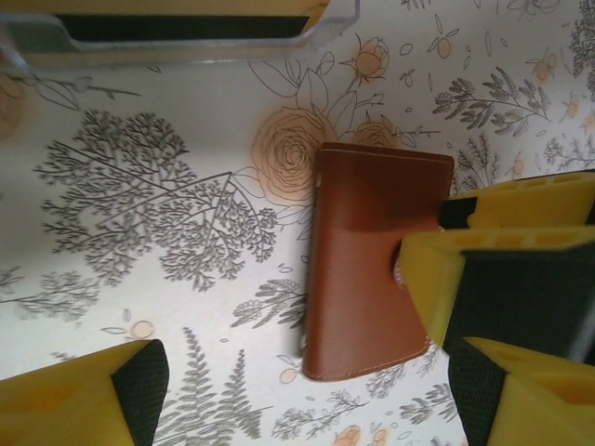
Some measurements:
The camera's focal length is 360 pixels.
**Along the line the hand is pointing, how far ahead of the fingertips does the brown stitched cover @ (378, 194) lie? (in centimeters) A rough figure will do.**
8

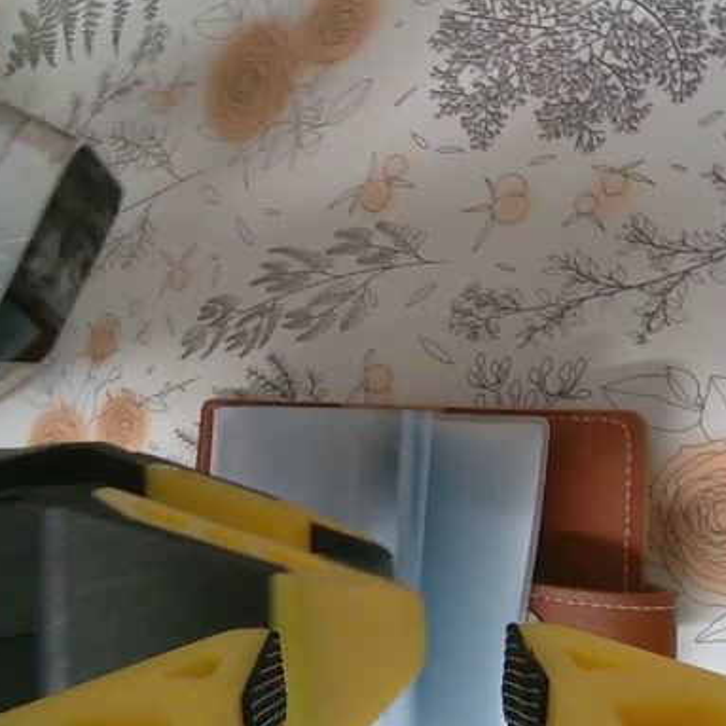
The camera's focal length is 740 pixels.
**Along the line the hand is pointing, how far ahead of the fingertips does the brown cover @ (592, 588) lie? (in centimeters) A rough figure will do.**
7

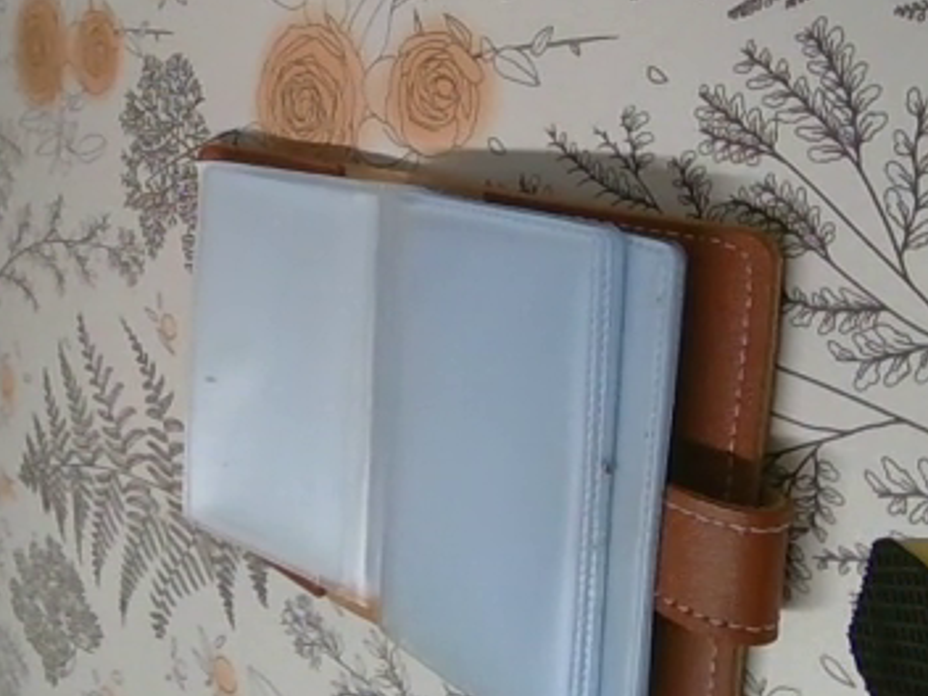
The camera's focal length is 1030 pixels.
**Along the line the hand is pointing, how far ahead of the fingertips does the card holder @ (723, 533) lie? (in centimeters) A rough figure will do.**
5

